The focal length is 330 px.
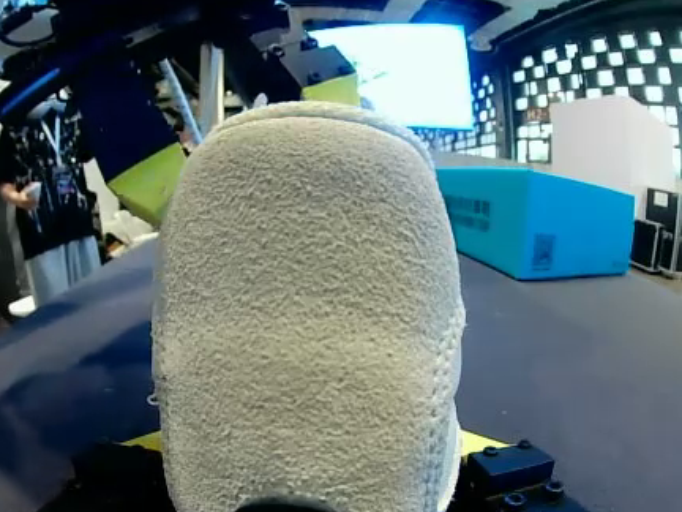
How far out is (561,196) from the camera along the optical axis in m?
0.37

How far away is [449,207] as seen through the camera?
55.8 centimetres

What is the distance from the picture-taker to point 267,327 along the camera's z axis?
2.10 inches

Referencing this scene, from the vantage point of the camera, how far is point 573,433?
0.12 m

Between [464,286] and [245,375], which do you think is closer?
[245,375]

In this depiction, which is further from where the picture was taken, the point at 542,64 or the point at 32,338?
the point at 542,64

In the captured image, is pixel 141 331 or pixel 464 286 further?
pixel 464 286

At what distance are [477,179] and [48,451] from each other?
556 mm

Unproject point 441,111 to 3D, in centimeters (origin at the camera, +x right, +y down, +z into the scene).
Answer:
(51.9, -75.6, 155.4)

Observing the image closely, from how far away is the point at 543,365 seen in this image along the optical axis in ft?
0.64

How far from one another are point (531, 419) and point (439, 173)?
50.8 cm

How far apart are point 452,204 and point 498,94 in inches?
226.65

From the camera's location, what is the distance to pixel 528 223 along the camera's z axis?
36.8 cm

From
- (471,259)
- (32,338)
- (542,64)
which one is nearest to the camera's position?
(32,338)

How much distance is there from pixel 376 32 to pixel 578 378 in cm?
189.0

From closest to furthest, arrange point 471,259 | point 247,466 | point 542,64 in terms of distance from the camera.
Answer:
1. point 247,466
2. point 471,259
3. point 542,64

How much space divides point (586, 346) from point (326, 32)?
1969 mm

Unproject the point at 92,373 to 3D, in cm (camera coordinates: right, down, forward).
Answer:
(-17.7, 7.8, 17.7)

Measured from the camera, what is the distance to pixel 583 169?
3.98 m

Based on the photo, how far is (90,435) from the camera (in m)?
0.12

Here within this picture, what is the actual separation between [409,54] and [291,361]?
1870mm

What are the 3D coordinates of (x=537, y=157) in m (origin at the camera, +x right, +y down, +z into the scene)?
(3.272, -1.750, 4.705)

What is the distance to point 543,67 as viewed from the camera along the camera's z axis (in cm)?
427.6
